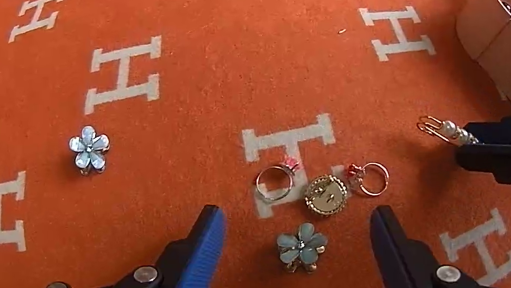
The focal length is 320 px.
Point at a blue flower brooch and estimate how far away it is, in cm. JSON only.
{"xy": [302, 246], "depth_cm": 12.7}
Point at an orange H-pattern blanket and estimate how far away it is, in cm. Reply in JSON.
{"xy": [212, 45], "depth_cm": 17.5}
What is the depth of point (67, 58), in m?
0.159
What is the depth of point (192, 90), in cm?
16.1
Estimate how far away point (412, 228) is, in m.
0.145
